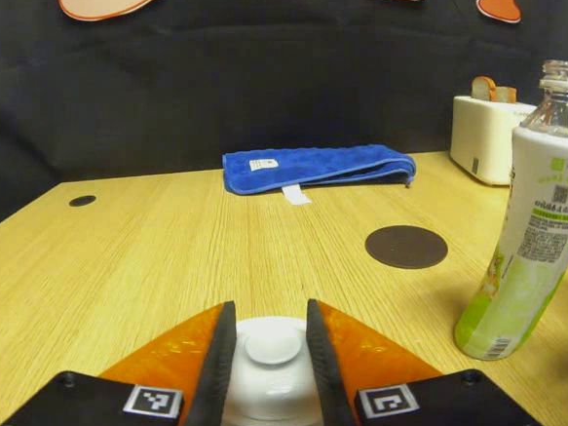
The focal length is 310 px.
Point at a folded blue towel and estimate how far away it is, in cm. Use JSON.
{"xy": [319, 167], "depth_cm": 56.1}
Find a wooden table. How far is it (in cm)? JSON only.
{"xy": [111, 282], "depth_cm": 29.5}
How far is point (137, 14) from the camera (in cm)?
49.3
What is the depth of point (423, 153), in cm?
64.9
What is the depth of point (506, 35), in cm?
45.2
